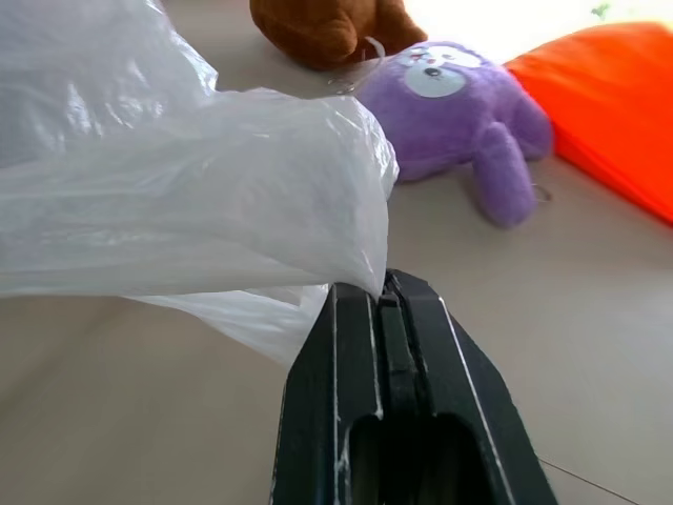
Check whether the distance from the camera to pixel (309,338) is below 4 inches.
Yes
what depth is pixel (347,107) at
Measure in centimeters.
11.0 centimeters
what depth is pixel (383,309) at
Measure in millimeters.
72 millimeters
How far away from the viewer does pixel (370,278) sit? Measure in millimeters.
82 millimeters
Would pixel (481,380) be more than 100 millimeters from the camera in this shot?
No
